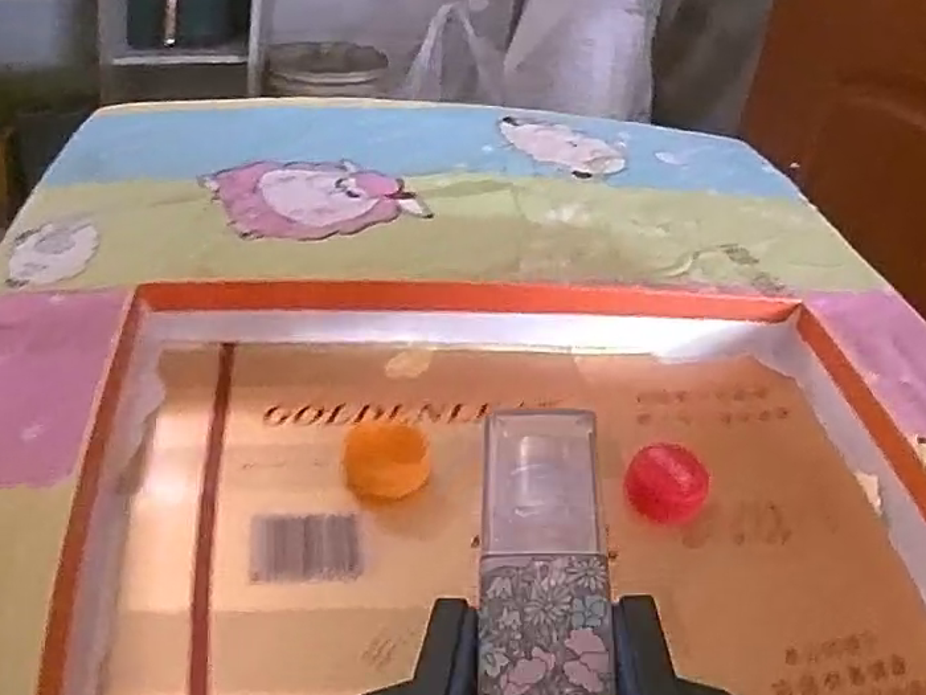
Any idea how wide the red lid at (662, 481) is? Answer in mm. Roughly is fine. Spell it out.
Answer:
thirty millimetres
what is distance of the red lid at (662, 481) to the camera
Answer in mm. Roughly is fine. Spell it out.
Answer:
two hundred eighty-three millimetres
